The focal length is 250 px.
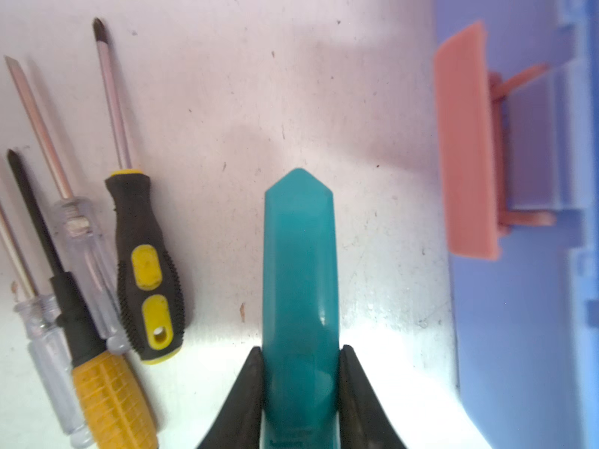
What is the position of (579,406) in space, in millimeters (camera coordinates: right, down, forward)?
(72, 43, 66)

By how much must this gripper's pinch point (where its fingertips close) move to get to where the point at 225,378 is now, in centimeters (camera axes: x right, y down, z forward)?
(-3.8, 2.7, 4.0)

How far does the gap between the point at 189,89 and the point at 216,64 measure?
0.018 metres

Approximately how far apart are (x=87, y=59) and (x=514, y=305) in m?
0.213

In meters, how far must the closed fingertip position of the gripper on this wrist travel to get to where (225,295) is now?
0.054

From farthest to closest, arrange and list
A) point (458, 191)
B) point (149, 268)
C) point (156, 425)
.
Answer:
1. point (156, 425)
2. point (149, 268)
3. point (458, 191)

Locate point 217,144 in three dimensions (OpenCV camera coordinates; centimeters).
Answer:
(-4.2, -3.8, 12.8)

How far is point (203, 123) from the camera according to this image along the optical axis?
0.418 feet

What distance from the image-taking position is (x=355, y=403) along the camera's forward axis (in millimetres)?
68

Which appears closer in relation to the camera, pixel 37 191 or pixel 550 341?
pixel 550 341

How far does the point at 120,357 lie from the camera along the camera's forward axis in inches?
5.00

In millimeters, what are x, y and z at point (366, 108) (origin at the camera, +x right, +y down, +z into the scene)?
(34, -55, 127)

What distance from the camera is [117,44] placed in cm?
12.5

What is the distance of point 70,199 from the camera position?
0.119 m

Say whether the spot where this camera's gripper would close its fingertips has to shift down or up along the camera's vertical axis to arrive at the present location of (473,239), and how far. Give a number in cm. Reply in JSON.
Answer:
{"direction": "up", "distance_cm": 4.6}

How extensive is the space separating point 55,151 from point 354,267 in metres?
0.163

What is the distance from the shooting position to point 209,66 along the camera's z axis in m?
0.126

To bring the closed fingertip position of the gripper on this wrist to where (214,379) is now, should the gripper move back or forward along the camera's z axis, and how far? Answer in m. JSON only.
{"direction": "forward", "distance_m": 0.040}

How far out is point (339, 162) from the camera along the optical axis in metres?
0.129

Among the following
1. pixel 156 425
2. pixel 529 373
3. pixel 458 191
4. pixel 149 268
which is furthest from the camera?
pixel 156 425

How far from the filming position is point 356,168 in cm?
12.9

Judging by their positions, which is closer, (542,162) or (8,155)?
(542,162)

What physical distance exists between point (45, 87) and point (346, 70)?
154mm

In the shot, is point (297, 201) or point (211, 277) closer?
point (297, 201)

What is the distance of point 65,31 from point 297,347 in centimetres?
18.0

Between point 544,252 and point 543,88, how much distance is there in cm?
4.1

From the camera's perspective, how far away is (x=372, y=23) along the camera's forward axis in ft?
0.409
